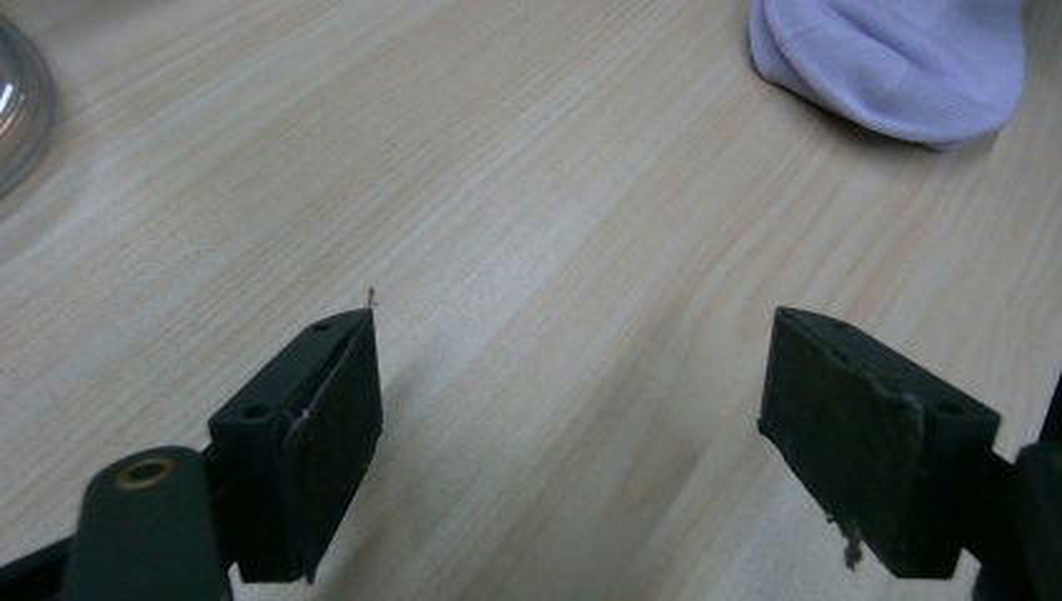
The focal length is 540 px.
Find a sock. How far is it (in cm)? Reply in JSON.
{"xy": [907, 66], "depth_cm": 14.9}
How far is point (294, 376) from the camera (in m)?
0.069
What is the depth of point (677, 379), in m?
0.120
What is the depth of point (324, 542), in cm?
6.9
